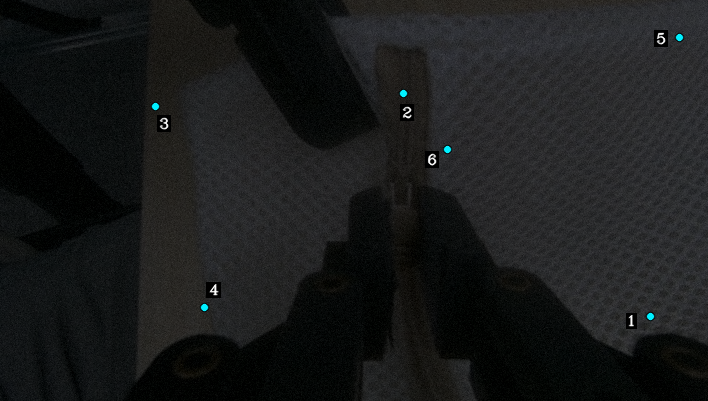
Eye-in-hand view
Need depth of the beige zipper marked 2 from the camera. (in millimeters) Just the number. 110
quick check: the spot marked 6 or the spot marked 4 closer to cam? spot marked 6
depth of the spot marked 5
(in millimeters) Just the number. 129
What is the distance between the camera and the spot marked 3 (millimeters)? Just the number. 179
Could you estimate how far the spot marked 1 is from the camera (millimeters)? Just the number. 100
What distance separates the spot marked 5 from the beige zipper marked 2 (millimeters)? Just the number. 101
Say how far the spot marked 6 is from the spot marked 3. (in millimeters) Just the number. 136
